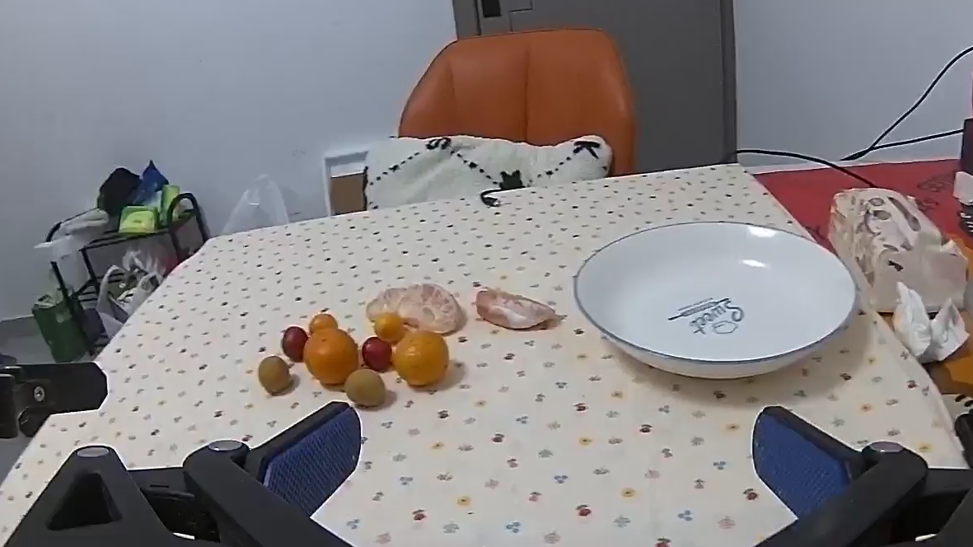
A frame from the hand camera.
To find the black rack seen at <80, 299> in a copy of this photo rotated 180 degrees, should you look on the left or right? right
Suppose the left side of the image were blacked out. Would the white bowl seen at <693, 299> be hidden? no
